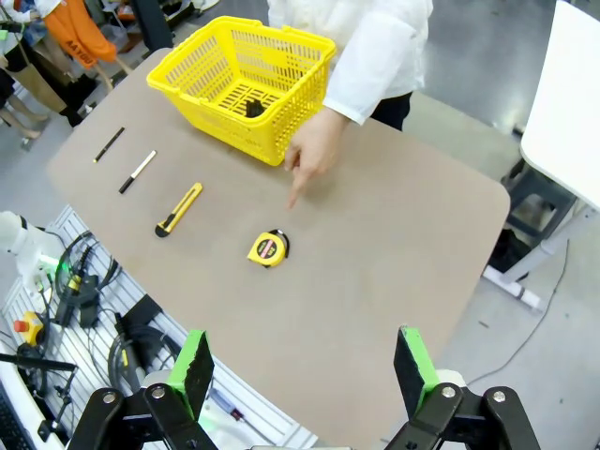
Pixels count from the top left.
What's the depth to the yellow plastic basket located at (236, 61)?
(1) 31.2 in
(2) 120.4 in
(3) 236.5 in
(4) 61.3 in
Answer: 1
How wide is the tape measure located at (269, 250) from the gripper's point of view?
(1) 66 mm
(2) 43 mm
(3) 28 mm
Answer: 1
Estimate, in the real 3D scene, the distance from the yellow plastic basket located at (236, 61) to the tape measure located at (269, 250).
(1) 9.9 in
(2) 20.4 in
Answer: 2
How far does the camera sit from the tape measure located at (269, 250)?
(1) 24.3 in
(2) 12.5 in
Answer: 1
